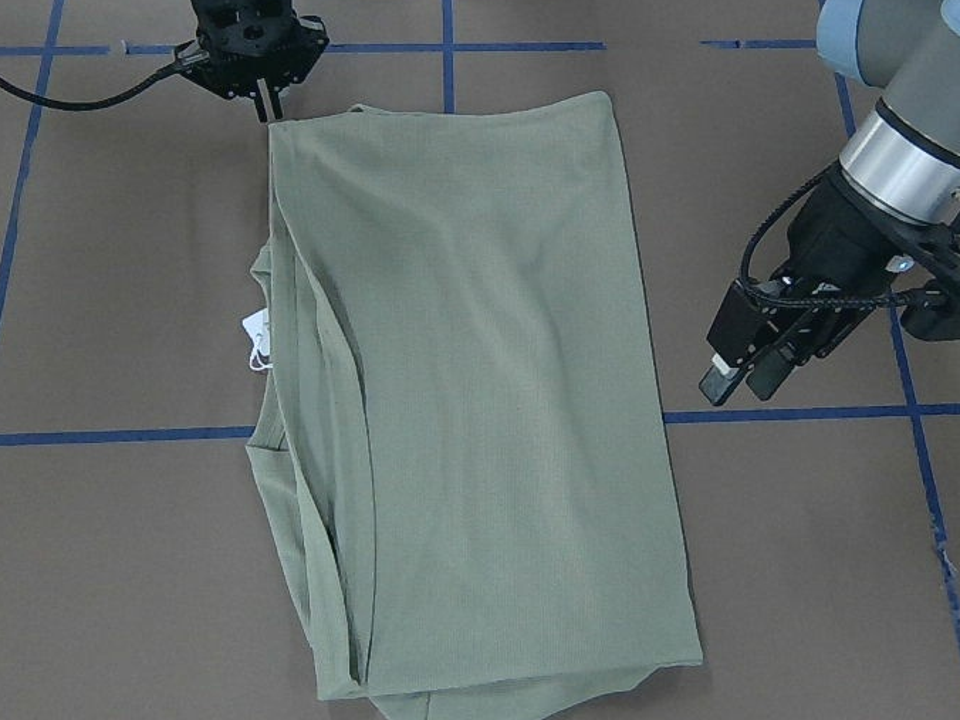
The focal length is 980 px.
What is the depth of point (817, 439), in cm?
84.2
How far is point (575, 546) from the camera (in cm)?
77.4
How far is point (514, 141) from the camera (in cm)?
93.3
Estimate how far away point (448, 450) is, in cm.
81.6
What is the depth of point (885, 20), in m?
0.692
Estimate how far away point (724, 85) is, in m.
0.999
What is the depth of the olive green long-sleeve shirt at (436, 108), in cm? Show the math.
Actual size ≈ 31.9 cm
Edge pixels: (270, 122), (601, 93)
Size in pixels = √((601 − 270)² + (122 − 93)²) = 332 px
Depth = focal length × actual size ÷ size in pixels = 980 × 31.9 ÷ 332 = 94.2 cm
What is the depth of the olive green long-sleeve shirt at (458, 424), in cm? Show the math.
Actual size ≈ 35.3 cm
Edge pixels: (249, 455), (666, 393)
Size in pixels = √((666 − 249)² + (455 − 393)²) = 422 px
Depth = focal length × actual size ÷ size in pixels = 980 × 35.3 ÷ 422 = 82.0 cm
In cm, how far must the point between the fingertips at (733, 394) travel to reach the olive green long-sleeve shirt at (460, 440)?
23.6
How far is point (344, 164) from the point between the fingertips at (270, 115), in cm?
8.4
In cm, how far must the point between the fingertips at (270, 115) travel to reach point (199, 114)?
8.9
